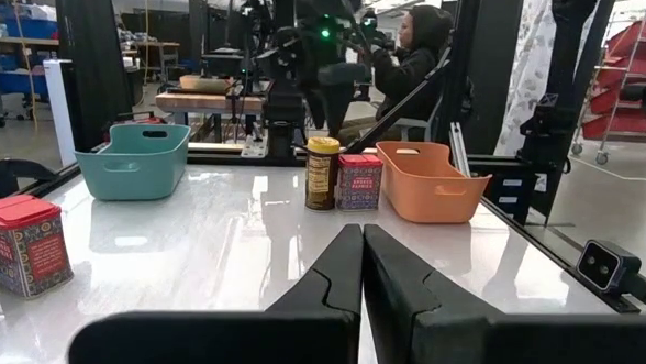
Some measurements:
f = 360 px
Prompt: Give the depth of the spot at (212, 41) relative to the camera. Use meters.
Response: 3.219 meters.

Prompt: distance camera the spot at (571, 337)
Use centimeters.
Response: 3.4 centimeters.

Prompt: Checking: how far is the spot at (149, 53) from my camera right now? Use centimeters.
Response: 447.5 centimeters.

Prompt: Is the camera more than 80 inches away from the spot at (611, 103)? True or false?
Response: True.

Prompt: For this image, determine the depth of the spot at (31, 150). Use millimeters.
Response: 3341 millimeters.

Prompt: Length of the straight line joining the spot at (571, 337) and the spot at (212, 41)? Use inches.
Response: 141.0 inches.

